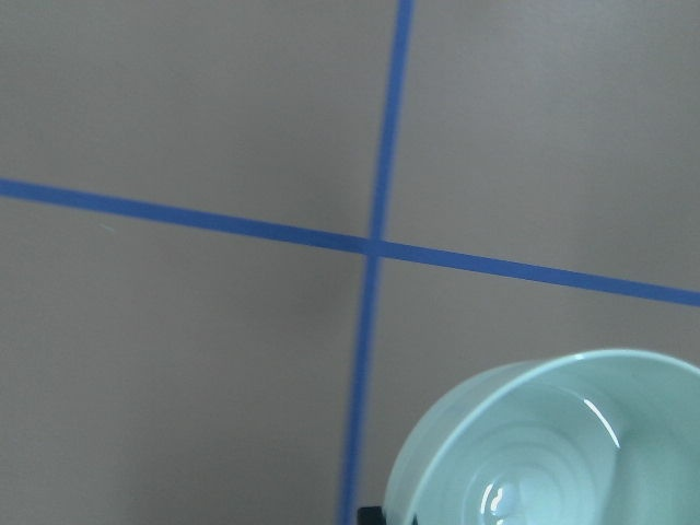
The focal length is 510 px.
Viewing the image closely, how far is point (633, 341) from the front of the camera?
1.114 ft

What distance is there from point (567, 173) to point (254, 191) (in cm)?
20.3

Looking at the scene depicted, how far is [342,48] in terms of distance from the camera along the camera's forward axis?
316 millimetres

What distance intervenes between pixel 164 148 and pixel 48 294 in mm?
108

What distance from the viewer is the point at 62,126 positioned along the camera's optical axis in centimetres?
29.4

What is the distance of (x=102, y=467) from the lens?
0.294 meters

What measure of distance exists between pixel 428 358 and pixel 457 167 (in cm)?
12.2

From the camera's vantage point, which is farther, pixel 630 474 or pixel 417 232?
pixel 417 232

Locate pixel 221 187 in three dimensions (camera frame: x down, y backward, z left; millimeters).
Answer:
(-47, -305, 77)

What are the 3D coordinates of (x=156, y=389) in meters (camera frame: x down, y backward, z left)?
(0.073, -0.299, 0.114)

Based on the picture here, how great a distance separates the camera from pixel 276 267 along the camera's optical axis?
0.309 meters

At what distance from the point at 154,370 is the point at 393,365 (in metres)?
0.143

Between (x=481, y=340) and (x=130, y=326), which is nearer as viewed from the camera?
(x=130, y=326)

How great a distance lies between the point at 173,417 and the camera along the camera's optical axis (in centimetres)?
30.0

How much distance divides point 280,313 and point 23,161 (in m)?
0.171

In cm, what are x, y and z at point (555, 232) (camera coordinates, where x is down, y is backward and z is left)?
(-2.2, -33.3, -13.4)

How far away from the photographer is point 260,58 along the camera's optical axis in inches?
12.17

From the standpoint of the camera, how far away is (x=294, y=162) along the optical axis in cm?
31.1

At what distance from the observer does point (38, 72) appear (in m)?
0.293

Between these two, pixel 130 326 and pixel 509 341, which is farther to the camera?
pixel 509 341

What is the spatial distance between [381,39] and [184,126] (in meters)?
0.133
